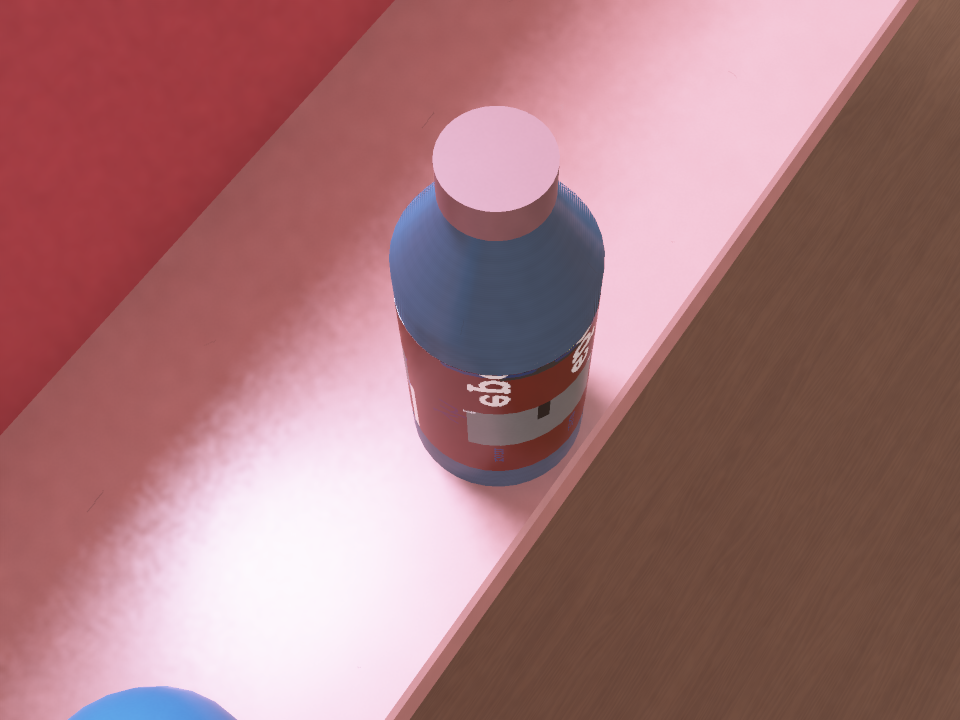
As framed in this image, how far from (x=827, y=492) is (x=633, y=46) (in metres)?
0.857

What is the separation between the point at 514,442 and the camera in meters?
0.381

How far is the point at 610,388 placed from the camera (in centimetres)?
43.0

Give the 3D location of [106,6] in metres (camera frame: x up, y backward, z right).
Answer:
(0.101, -0.358, -0.107)

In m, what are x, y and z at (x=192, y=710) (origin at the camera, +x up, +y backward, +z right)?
(-0.094, -0.335, -0.077)

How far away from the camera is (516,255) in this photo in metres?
0.307

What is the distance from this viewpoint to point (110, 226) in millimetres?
417

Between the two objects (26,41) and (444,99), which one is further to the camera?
(444,99)

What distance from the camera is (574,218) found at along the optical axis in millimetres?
320

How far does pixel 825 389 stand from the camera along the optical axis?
1.307 m

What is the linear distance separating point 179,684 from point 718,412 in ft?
3.186

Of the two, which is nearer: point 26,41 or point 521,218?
point 521,218

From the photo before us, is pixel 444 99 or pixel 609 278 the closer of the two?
pixel 609 278

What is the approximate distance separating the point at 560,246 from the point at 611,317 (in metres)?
0.132

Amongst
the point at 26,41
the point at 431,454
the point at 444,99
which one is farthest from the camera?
the point at 444,99

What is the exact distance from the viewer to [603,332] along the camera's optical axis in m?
0.440

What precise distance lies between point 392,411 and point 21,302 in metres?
0.125

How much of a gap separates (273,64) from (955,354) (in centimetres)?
104.8

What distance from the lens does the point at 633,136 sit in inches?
18.71

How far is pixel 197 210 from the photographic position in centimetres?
46.0

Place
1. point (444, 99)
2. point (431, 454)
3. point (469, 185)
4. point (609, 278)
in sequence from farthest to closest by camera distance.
point (444, 99) > point (609, 278) > point (431, 454) > point (469, 185)

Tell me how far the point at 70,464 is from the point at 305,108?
0.531 ft

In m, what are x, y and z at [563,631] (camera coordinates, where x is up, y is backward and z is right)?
(-0.261, -1.203, 0.080)
